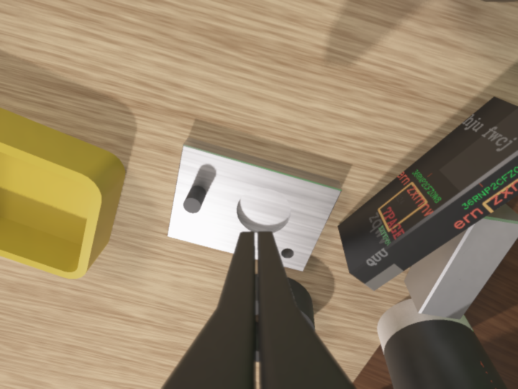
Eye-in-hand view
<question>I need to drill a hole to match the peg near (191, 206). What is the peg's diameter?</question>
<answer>approximately 0.008 m</answer>
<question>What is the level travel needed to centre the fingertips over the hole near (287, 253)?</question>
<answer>approximately 0.041 m</answer>
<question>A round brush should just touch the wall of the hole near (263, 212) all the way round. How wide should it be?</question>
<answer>approximately 0.025 m</answer>
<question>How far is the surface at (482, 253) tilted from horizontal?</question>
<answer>approximately 0 deg</answer>
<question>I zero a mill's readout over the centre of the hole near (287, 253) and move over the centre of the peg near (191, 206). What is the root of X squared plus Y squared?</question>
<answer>approximately 0.052 m</answer>
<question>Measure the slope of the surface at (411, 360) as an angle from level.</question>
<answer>approximately 90 deg</answer>
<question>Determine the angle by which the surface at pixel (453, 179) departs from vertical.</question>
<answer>approximately 0 deg</answer>
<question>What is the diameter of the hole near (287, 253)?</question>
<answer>approximately 0.006 m</answer>
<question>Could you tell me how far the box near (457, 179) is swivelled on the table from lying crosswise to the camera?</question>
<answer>approximately 51 deg</answer>
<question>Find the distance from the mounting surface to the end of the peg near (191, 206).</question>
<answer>approximately 0.011 m</answer>
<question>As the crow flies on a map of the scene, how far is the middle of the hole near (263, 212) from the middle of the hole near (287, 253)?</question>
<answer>approximately 0.026 m</answer>
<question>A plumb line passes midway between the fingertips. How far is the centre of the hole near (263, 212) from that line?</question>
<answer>approximately 0.016 m</answer>
